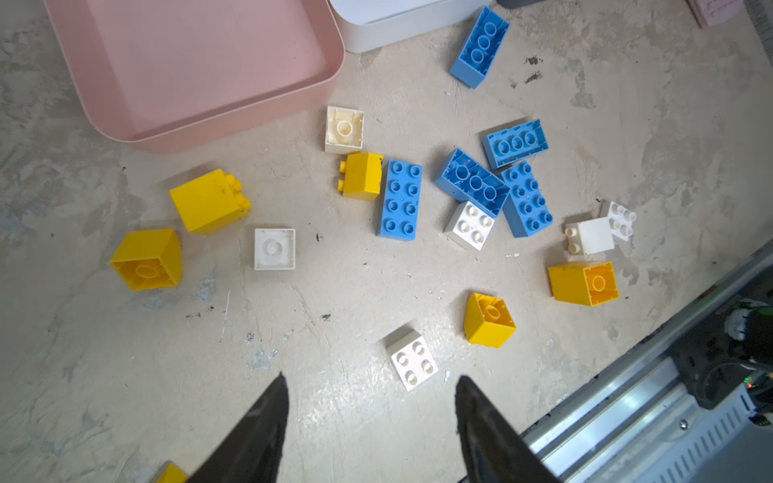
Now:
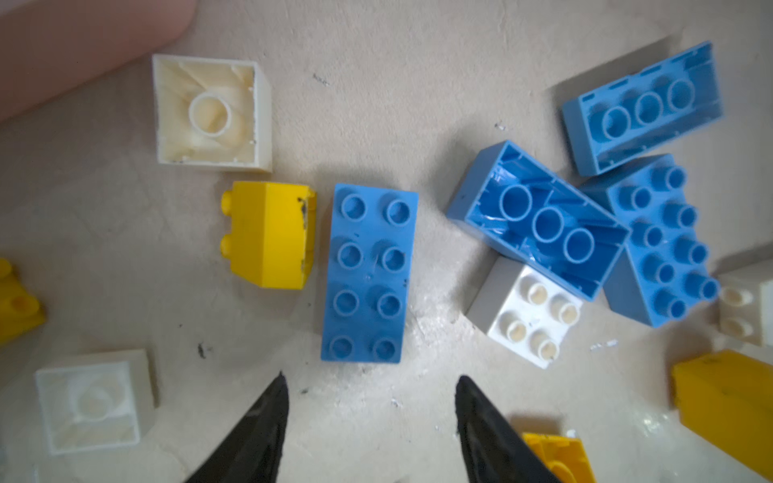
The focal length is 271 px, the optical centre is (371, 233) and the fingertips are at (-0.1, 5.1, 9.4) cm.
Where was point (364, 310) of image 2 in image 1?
[401, 210]
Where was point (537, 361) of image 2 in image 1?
[476, 246]
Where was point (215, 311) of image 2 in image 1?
[326, 218]
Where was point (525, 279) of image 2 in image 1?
[468, 206]
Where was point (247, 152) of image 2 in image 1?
[357, 143]
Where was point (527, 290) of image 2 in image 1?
[469, 211]
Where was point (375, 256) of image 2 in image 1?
[405, 188]
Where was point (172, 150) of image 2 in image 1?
[330, 139]
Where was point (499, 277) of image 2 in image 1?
[457, 211]
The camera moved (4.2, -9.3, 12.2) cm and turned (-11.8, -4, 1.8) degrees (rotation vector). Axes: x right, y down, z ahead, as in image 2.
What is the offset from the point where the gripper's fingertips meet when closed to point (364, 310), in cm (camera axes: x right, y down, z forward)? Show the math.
Match in image 1: (401, 210)
Lens distortion: small
Corrected for the turn = (401, 210) rotated by (11.8, 4, -1.8) degrees = (420, 150)
Parallax in y = 150 - 310 = -160 px
Pixels from centre = 150 - 233 = -83 px
Depth = (focal length * move down - pixels from centre * move ahead) / parallax = (271 * (-9.3) - (-83) * 12.2) / (-160) = (-2520.3 - (-1012.6)) / (-160) = -1507.7 / (-160) = 9.4 cm
Right of the camera: about -0.2 cm
Down from the camera: about 2.5 cm
Offset = (right, down, depth) - fingertips = (-0.2, 2.5, 9.4) - (-0.1, 5.1, 9.4) = (-0.1, -2.6, 0.0) cm
Between the fingers? no
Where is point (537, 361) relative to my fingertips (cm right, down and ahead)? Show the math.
Match in image 1: (476, 246)
Lens distortion: small
Corrected for the turn = (476, 246) rotated by (11.8, 4, -1.8) degrees = (499, 186)
Parallax in y = 186 - 361 = -175 px
Pixels from centre = 186 - 233 = -47 px
Depth = (focal length * move down - pixels from centre * move ahead) / parallax = (271 * (-9.3) - (-47) * 12.2) / (-175) = (-2520.3 - (-573.4)) / (-175) = -1946.9 / (-175) = 11.1 cm
Right of the camera: about 6.8 cm
Down from the camera: about 4.9 cm
Offset = (right, down, depth) - fingertips = (6.8, 4.9, 11.1) - (-0.1, 5.1, 9.4) = (6.9, -0.2, 1.7) cm
Between the fingers? no
